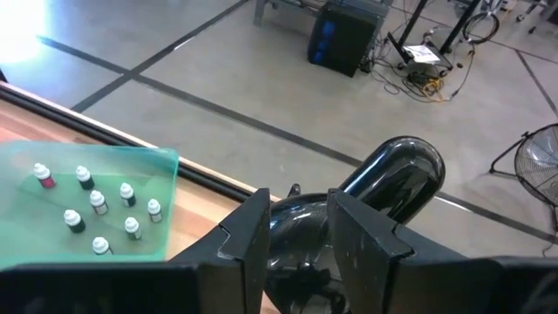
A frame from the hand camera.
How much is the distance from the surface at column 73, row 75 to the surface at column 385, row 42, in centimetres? Approximately 288 centimetres.
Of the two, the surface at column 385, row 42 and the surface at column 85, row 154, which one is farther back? The surface at column 385, row 42.
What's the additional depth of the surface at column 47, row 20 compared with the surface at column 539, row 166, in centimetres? Approximately 46 centimetres.
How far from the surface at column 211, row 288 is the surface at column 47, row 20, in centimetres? Approximately 319 centimetres.
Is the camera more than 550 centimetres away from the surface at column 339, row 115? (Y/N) N.
